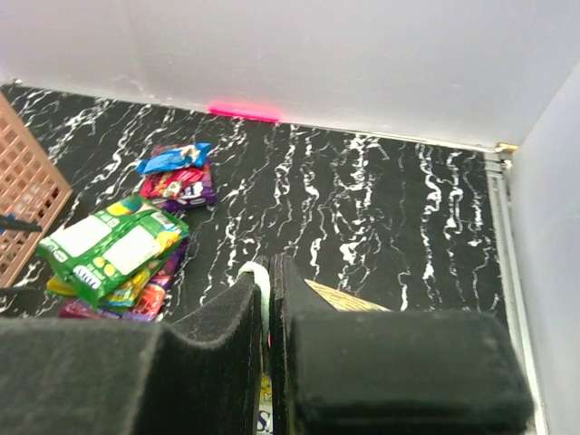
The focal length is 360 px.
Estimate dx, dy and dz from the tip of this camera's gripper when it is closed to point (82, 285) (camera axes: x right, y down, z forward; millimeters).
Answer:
(-245, 61, 281)

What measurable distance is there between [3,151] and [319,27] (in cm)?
52.9

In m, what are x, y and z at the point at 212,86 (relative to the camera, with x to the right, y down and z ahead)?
(-0.166, -0.285, 0.754)

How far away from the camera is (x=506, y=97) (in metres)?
0.641

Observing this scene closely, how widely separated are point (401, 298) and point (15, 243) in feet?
1.916

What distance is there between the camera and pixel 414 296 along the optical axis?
51.9 centimetres

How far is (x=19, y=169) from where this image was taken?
1.724ft

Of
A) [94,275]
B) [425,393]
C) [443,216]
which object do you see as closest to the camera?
[425,393]

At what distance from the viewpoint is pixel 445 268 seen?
54.6 cm

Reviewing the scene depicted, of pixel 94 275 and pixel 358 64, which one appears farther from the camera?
pixel 358 64

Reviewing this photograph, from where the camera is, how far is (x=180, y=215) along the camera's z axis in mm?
609

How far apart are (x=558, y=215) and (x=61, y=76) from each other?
3.387 feet

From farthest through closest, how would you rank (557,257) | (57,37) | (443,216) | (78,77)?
1. (78,77)
2. (57,37)
3. (443,216)
4. (557,257)

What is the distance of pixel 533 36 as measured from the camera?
0.557 metres

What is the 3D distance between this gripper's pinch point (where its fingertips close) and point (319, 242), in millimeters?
430

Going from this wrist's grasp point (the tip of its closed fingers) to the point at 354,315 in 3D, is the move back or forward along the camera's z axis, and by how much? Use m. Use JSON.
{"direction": "back", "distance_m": 0.114}

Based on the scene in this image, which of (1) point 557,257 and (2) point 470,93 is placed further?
(2) point 470,93

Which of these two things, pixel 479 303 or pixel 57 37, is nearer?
pixel 479 303

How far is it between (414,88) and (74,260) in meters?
0.626

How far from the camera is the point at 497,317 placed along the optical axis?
3.4 centimetres

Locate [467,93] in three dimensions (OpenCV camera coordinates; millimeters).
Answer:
(326, -235, 653)

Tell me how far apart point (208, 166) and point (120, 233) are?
24.5cm

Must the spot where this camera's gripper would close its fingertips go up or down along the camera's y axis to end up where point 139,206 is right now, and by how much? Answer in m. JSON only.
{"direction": "up", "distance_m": 0.038}

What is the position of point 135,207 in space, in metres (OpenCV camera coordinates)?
(-0.226, -0.020, 0.518)

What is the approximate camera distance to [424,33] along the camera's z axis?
1.938 ft

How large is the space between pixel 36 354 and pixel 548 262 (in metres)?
0.630

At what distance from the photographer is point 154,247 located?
0.474m
